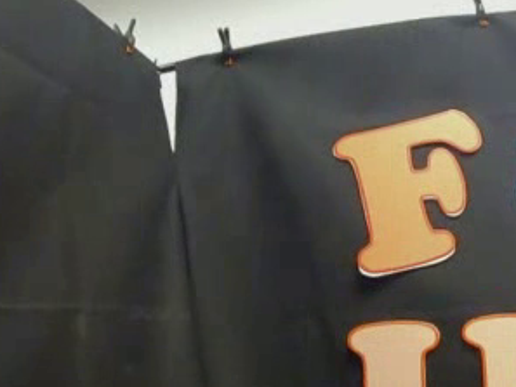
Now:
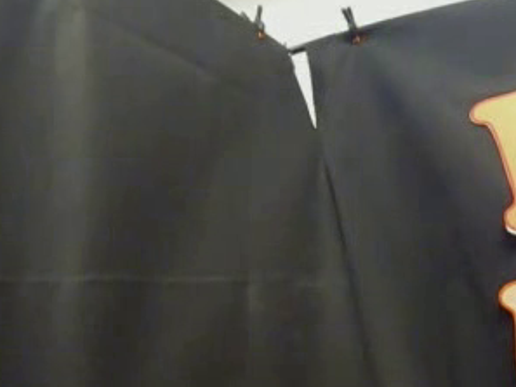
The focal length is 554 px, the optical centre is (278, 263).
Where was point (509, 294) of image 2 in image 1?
[358, 337]
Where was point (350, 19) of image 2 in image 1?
[225, 41]
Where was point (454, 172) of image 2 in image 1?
[312, 207]
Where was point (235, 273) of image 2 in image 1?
[63, 300]
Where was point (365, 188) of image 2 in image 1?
[217, 217]
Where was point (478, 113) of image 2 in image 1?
[341, 148]
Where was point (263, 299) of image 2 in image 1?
[93, 329]
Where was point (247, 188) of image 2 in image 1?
[87, 210]
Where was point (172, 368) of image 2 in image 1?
out of view
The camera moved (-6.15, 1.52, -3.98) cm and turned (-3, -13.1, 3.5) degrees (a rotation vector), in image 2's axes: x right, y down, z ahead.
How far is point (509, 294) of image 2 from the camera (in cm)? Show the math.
Match in image 1: (358, 337)
Lens distortion: too large to triangulate
Depth ~ 100.8 cm
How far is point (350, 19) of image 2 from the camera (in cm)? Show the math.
Match in image 1: (225, 41)
Lens distortion: too large to triangulate
Depth ~ 123.5 cm
